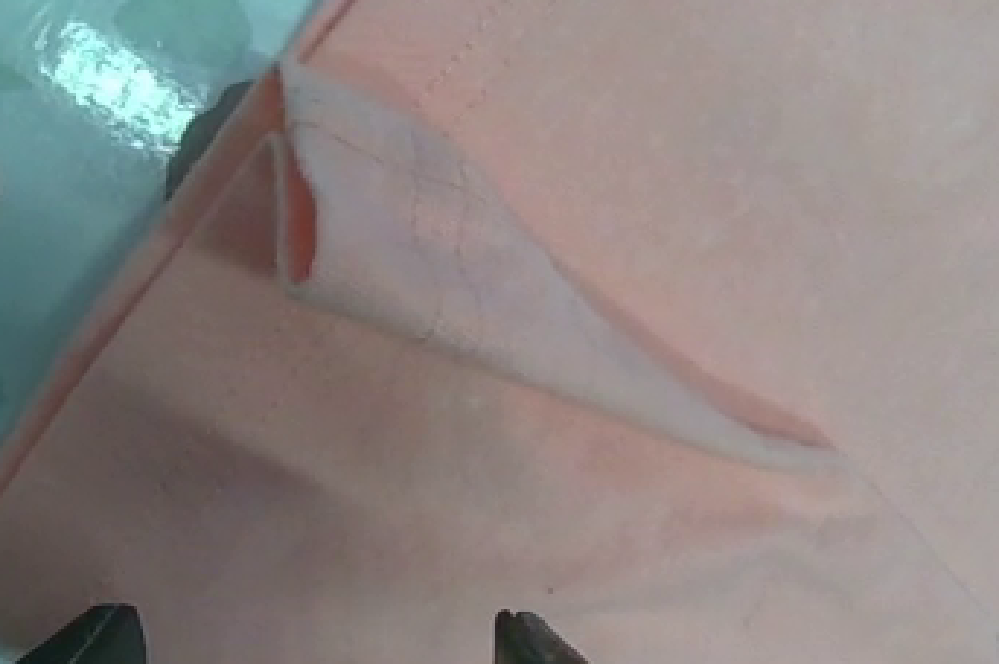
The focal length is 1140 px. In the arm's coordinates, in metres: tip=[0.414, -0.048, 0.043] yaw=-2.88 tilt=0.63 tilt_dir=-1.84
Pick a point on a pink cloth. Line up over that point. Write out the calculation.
Pink cloth: at (738, 257)
Spot straight below the gripper: (248, 541)
Offset right in the image ≈ 0.086 m
Offset up in the image ≈ 0.040 m
Image right, in the arm's axes = (cos(yaw), sin(yaw)) = (cos(-2.88), sin(-2.88)) = (-0.966, -0.259)
Image up, in the arm's axes = (-sin(yaw), cos(yaw)) = (0.259, -0.966)
Move = offset right × image right + offset up × image up = 0.086 × (-0.966, -0.259) + 0.040 × (0.259, -0.966) = (-0.073, -0.061) m
Goal = tip + move = (0.414, -0.048) + (-0.073, -0.061) = (0.341, -0.109) m
Length of the move = √((-0.073)² + (-0.061)²) = 0.095 m
Lined up already (within 0.02 m)? 0.095 ≥ 0.02, so no
